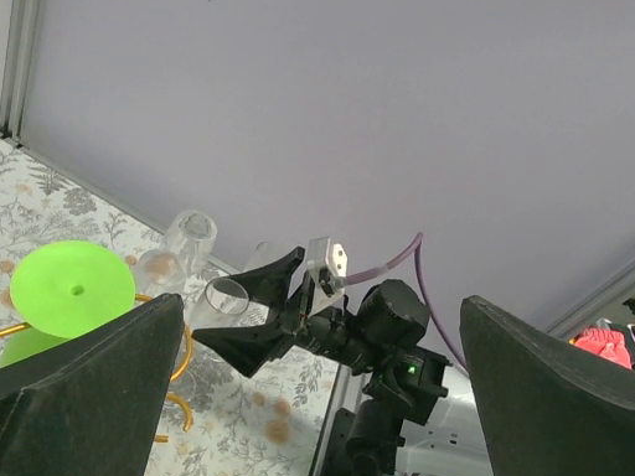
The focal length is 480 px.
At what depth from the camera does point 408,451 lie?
58.8 cm

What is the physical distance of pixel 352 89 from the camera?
2.320 feet

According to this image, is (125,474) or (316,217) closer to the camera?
(125,474)

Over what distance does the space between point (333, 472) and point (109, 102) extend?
68.9 cm

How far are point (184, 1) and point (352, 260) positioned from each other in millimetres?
495

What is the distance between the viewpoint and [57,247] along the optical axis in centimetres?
33.3

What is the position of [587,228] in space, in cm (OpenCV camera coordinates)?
(41.9, -1.4, 73.4)

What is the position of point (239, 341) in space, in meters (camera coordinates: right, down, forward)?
(-0.082, 0.110, 0.515)

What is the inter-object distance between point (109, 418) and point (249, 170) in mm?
746

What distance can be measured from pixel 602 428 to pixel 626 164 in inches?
28.58

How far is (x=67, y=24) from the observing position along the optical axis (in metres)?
0.762

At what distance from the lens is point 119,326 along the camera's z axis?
112mm

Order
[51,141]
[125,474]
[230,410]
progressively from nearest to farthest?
[125,474]
[230,410]
[51,141]

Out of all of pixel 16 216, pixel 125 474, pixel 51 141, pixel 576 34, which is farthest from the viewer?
pixel 51 141

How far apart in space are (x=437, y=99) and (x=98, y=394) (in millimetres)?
668

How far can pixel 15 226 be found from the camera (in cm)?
73.1

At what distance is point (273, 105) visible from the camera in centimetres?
75.3

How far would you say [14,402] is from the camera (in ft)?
0.232

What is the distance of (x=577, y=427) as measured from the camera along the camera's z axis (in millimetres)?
79

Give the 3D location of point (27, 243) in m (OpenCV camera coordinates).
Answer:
(-0.429, 0.008, 0.721)

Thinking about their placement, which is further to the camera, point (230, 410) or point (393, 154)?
point (393, 154)

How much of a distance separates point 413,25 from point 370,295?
1.221ft

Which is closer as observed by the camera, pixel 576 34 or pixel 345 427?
pixel 576 34
